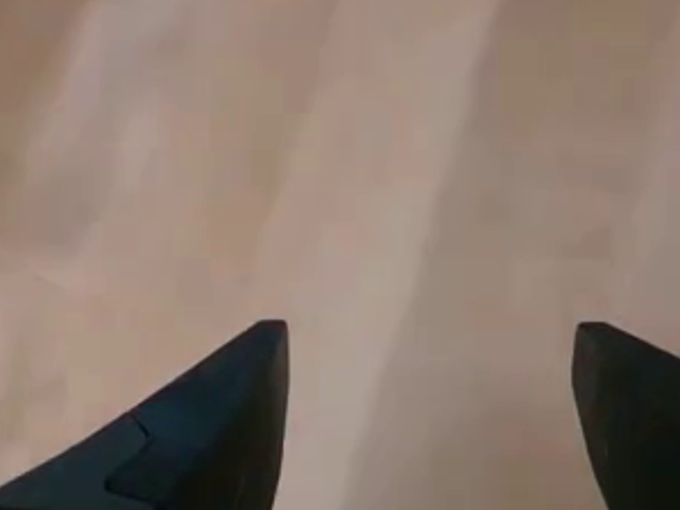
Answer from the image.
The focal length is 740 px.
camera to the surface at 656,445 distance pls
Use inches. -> The depth is 3.2 inches.
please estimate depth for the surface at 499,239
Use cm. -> Maybe 18.5 centimetres.
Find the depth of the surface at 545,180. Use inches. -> It's about 7.2 inches away.
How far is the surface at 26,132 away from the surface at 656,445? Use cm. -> Best guess: 23.2 centimetres.
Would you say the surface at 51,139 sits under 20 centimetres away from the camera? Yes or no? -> No.
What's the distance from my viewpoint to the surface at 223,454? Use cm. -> About 7.6 centimetres.
